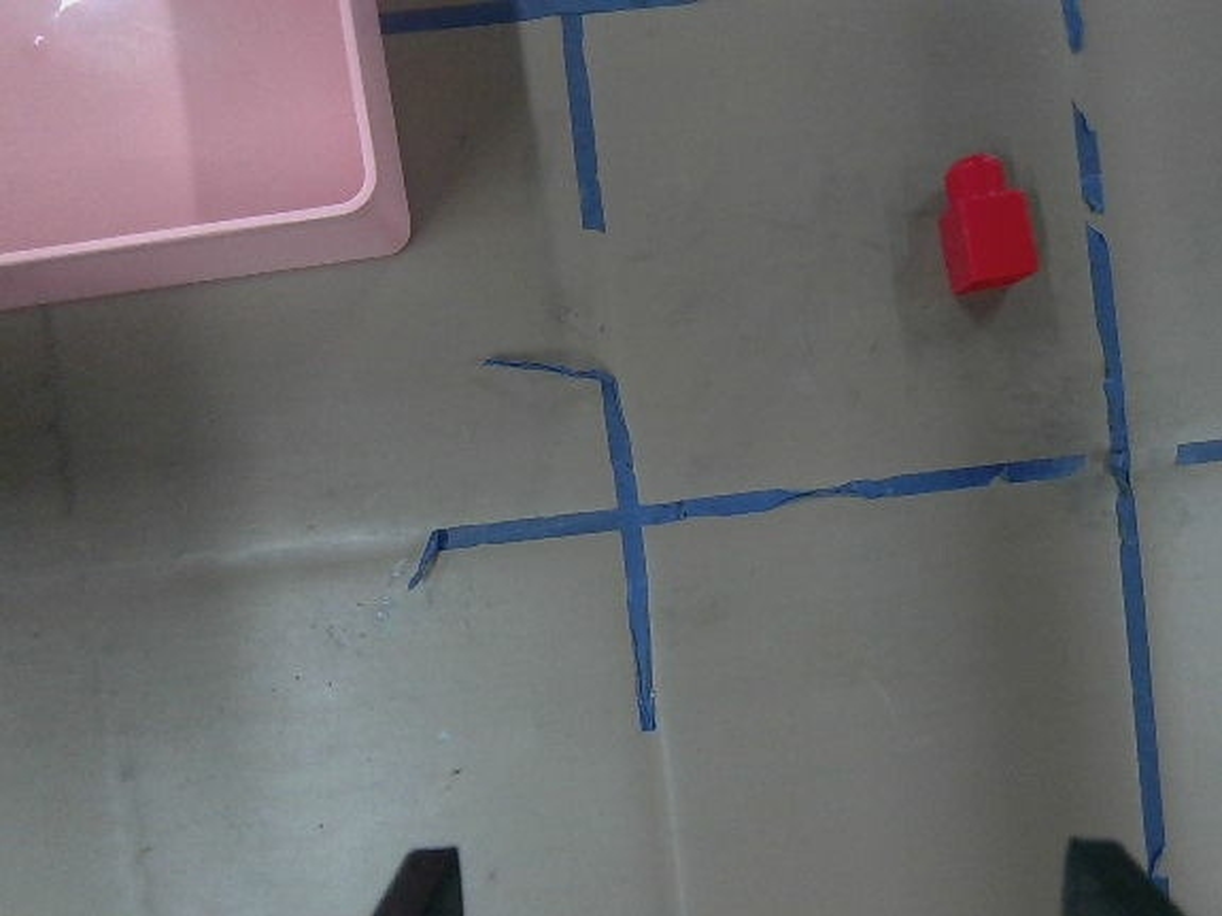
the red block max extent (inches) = 2.4
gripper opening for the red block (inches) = 1.6
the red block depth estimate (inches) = 17.3
